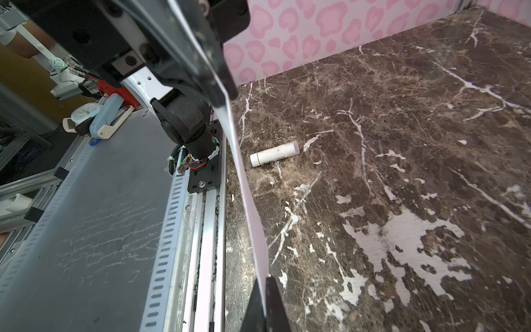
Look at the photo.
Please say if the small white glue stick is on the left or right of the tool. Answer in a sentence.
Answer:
Relative to the gripper, the small white glue stick is on the right.
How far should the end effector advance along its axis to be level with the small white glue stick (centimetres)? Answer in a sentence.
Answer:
The forward offset of the small white glue stick from the gripper's fingertips along the gripper's pointing direction is 27.3 centimetres.
